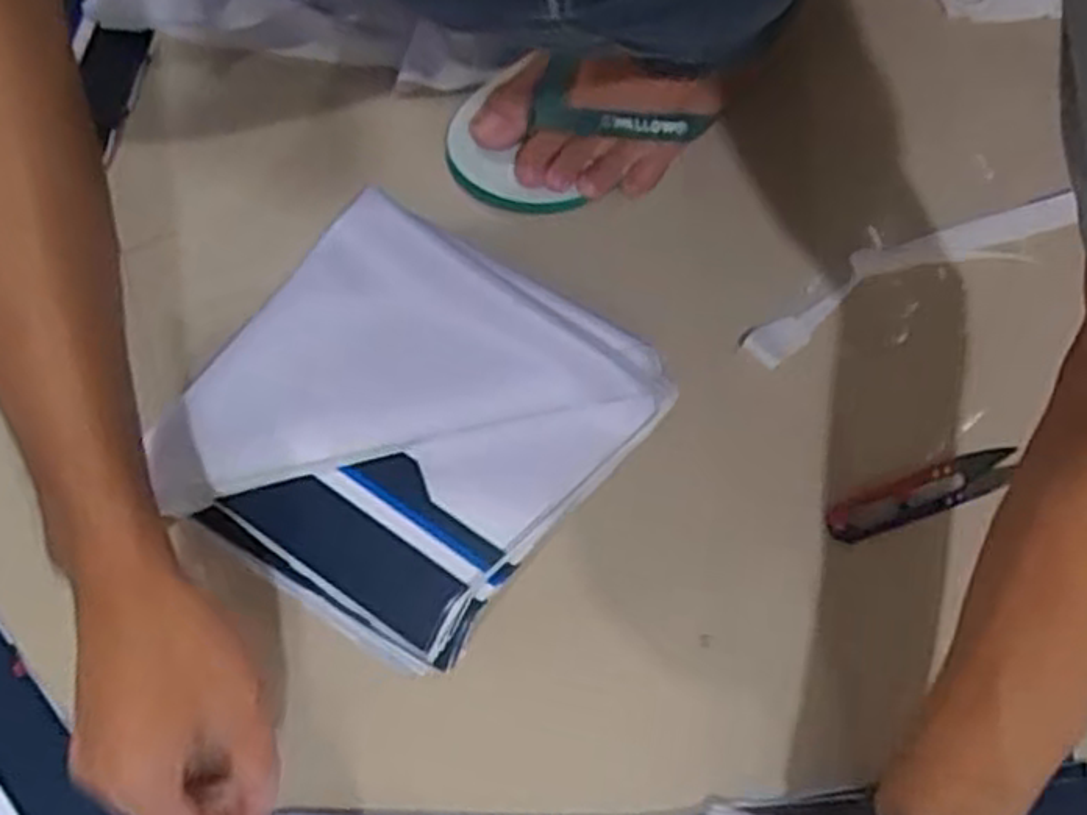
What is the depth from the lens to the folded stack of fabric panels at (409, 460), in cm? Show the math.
Edges: (534, 281), (278, 585)
True size parallel to the image plane ≈ 22.5 cm
Size in the image = sqrt((534 - 278)^2 + (585 - 281)^2) = 397 px
Focal length ≈ 1020 px
Distance = focal length * true size / size in the image = 1020 * 22.5 / 397 = 57.8 cm
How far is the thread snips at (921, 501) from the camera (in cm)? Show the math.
Edges: (825, 525), (1017, 450)
True size parallel to the image plane ≈ 11.5 cm
Size in the image = sqrt((1017 - 825)^2 + (525 - 450)^2) = 206 px
Distance = focal length * true size / size in the image = 1020 * 11.5 / 206 = 56.9 cm
